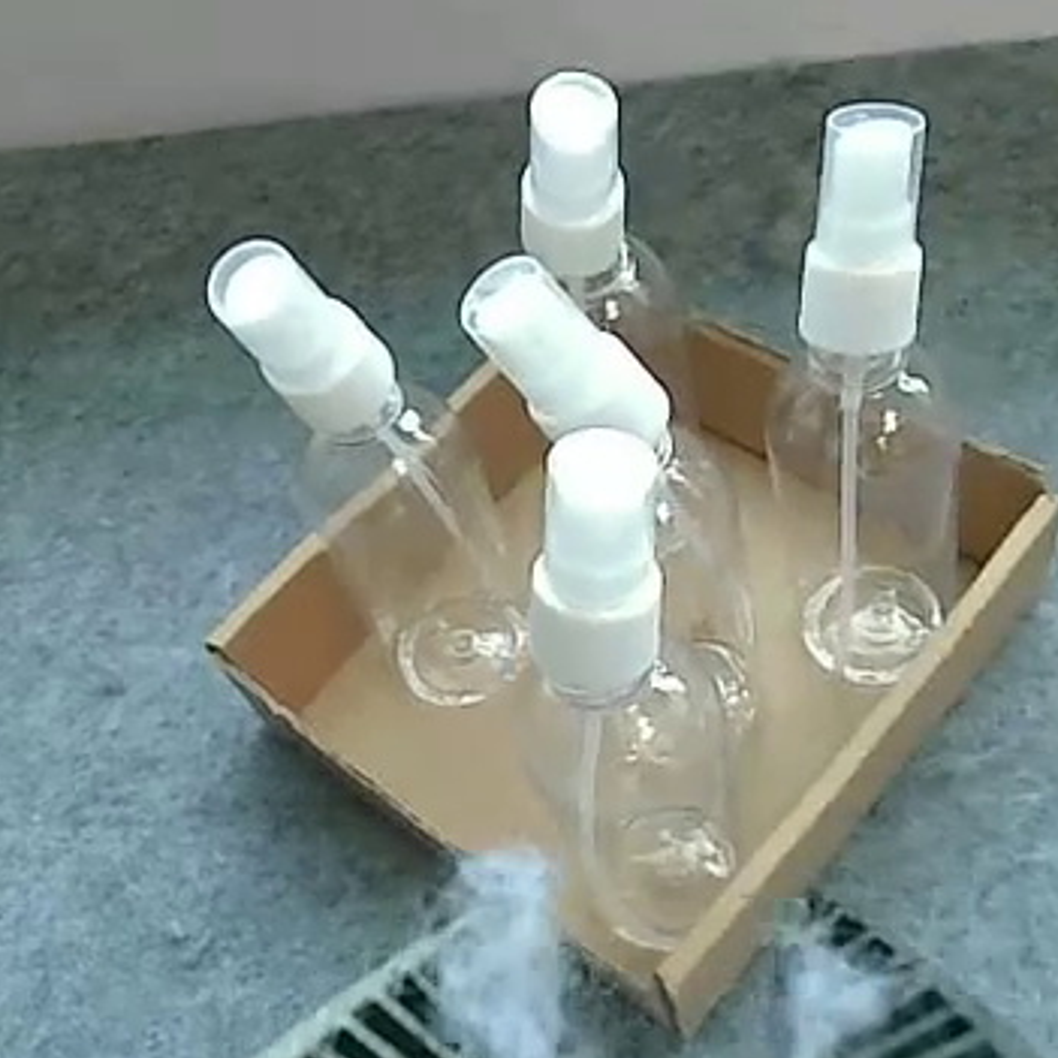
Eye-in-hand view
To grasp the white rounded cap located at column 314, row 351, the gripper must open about 1.9 cm.
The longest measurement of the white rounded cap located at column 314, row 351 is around 4.5 cm.
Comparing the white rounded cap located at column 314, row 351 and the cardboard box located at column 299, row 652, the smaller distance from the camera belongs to the white rounded cap.
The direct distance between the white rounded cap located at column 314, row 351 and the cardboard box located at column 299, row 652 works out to 11.6 cm.
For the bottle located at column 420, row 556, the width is 4.0 cm.
